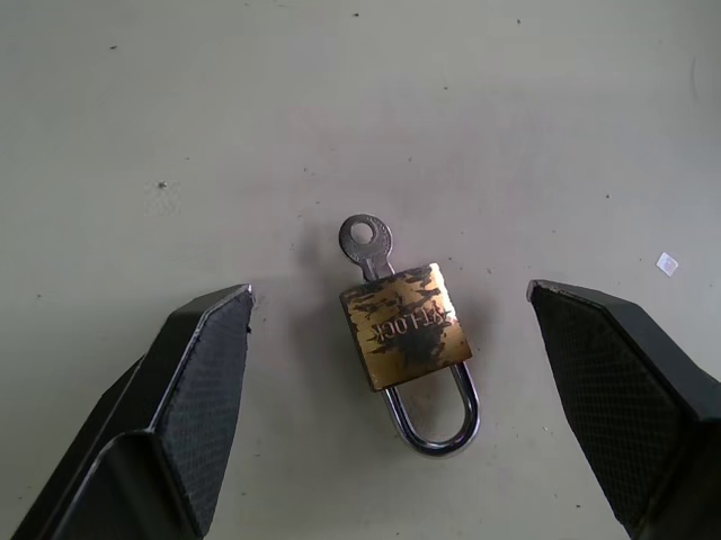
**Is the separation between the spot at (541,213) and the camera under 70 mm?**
No

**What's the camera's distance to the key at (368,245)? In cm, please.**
10.7 cm from the camera.

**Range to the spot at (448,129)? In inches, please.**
Roughly 5.0 in.

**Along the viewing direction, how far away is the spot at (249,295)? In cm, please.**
Looks like 10.2 cm.

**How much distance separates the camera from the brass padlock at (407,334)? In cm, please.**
The camera is 9.7 cm from the brass padlock at (407,334).

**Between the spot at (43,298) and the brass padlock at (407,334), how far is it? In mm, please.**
Roughly 83 mm in a straight line.

